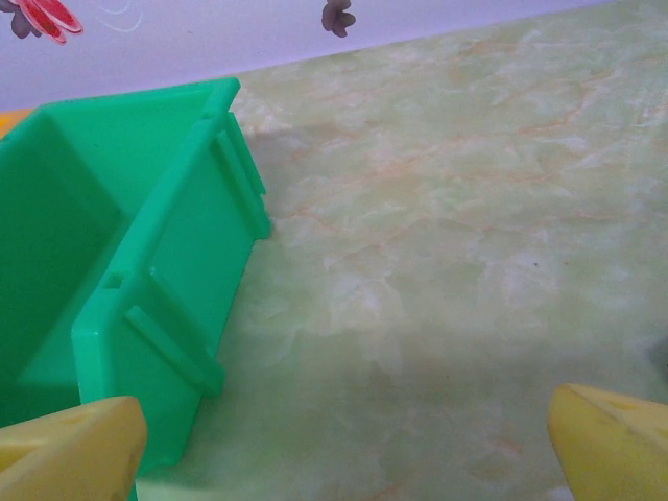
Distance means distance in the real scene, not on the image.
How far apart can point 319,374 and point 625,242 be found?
15.0 cm

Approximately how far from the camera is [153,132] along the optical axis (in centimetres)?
21.5

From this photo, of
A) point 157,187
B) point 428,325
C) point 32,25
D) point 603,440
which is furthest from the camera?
point 32,25

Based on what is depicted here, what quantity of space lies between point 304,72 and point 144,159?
19.2 centimetres

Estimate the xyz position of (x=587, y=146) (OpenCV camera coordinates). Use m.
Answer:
(0.143, -0.060, 0.230)

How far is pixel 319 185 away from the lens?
0.255m

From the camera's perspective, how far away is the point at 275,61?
420 millimetres

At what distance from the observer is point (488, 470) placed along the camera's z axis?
0.446 feet

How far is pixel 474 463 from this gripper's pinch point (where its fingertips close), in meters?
0.074

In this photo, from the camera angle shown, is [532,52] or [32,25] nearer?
[532,52]

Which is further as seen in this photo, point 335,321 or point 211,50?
point 211,50

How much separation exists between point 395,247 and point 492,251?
0.047 meters

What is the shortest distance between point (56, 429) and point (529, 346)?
0.155 meters

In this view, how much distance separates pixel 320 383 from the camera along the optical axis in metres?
0.169

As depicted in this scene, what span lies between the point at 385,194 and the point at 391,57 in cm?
17.7

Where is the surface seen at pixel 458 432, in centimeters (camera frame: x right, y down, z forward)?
(4.4, 6.5, 14.6)

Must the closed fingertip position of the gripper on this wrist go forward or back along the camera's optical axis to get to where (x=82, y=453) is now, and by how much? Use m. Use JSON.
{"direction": "back", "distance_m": 0.019}

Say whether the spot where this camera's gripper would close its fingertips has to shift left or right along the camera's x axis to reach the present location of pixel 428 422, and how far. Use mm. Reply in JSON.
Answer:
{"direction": "right", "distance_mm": 32}

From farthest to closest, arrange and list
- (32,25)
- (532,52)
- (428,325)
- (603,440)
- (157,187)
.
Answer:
(32,25)
(532,52)
(428,325)
(157,187)
(603,440)

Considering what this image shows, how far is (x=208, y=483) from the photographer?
151 millimetres

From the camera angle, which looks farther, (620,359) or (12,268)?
(12,268)

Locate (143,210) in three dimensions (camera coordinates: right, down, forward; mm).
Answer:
(-66, -14, 139)

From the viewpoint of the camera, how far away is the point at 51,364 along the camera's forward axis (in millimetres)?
198

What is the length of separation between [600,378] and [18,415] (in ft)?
0.805

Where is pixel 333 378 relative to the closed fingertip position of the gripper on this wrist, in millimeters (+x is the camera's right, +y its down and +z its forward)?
(-3, 16, 76)

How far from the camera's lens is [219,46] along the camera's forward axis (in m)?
0.412

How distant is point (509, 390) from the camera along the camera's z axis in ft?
0.497
